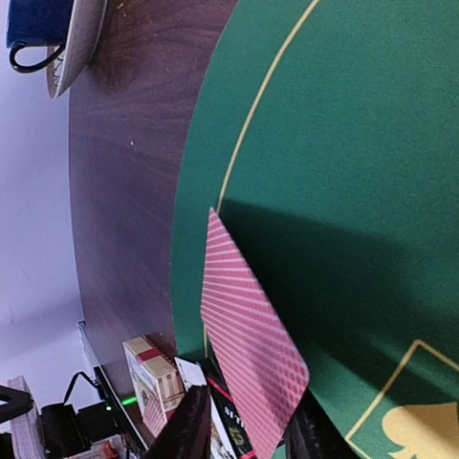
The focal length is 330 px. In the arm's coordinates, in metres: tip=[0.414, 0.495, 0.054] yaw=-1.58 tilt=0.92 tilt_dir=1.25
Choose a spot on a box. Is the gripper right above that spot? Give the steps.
Box: pixel (156, 380)
Where the gripper would land: (260, 394)
Error right in the image ≈ -0.115 m
Error up in the image ≈ -0.065 m, ignoring height (the point only appears above the landing spot because of the viewpoint)
Image right, in the arm's axes = (cos(yaw), sin(yaw)) = (cos(-1.58), sin(-1.58)) = (-0.009, -1.000)
Image up, in the arm's axes = (-sin(yaw), cos(yaw)) = (1.000, -0.009)
Move = error right * image right + error up * image up = -0.115 * (-0.009, -1.000) + (-0.065) * (1.000, -0.009) = (-0.064, 0.116) m
Goal = tip + move = (0.414, 0.495) + (-0.064, 0.116) = (0.350, 0.611) m
Distance to move = sqrt((-0.064)^2 + 0.116^2) = 0.132 m
Lined up (within 0.02 m)? 0.132 >= 0.02, so no
